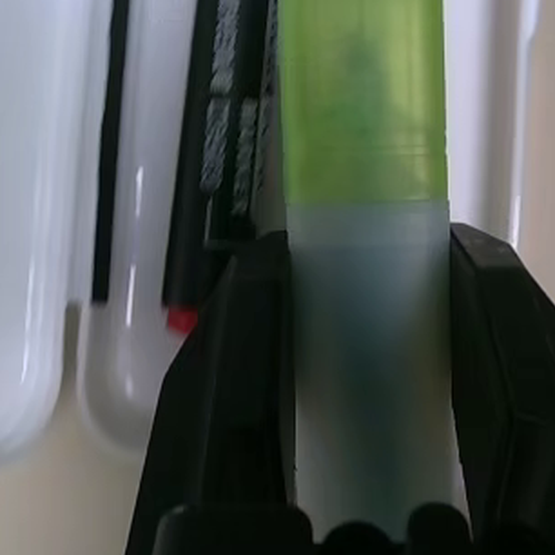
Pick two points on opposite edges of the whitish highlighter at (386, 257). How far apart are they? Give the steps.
Real size ≈ 2.3 cm
Endpoints: (293, 261), (447, 256)
Apparent size = √((447 - 293)² + (261 - 256)²) = 154 px
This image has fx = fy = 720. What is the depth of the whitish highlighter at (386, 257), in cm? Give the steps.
Depth = focal length × real size / apparent size = 720 × 2.3 / 154 = 10.8 cm
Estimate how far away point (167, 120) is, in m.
0.15
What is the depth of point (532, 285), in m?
0.10
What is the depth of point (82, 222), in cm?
14.7
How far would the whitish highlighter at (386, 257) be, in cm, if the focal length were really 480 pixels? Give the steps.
Depth = focal length × real size / apparent size = 480 × 2.3 / 154 = 7.2 cm
